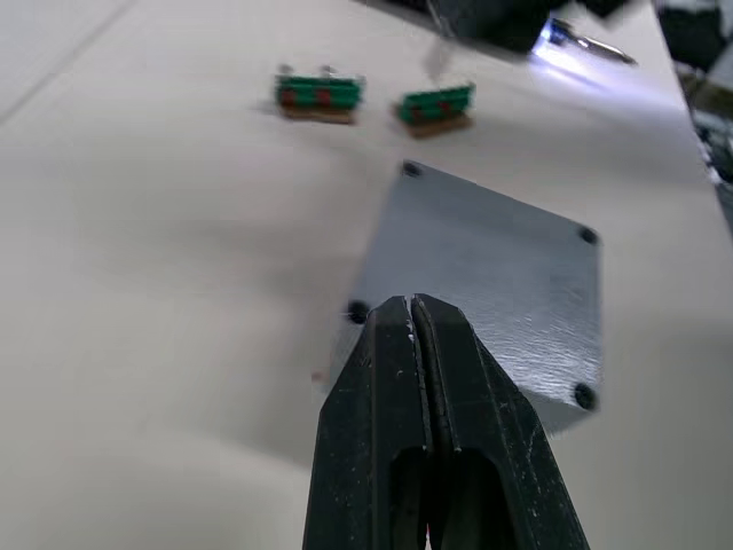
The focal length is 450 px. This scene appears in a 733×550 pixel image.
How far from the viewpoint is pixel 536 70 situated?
0.332 meters

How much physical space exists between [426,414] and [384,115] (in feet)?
0.756

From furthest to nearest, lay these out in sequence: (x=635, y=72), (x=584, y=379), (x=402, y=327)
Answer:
(x=635, y=72) > (x=584, y=379) > (x=402, y=327)

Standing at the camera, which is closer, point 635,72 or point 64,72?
point 64,72

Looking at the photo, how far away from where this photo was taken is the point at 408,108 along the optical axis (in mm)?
257

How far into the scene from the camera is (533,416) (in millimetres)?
63

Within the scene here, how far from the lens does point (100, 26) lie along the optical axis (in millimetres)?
260

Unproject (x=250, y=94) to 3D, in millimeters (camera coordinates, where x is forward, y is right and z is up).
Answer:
(250, -65, 99)

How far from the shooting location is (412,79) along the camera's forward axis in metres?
0.288

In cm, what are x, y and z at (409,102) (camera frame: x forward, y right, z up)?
(25.5, 2.4, 9.7)

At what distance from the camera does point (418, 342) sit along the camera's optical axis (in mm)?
76

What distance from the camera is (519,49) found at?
1.106ft

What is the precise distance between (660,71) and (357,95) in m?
0.296

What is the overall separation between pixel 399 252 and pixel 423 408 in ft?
0.271

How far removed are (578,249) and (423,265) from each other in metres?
0.059

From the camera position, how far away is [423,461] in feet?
0.193

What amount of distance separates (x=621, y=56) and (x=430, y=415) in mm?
424

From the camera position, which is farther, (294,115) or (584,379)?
(294,115)

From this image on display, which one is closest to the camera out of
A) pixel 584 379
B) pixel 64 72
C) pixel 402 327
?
pixel 402 327

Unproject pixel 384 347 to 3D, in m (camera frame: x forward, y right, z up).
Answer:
(0.072, 0.003, -0.012)

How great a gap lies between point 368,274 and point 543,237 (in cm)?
6.6

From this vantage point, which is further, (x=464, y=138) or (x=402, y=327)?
(x=464, y=138)

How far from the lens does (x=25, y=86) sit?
223 mm
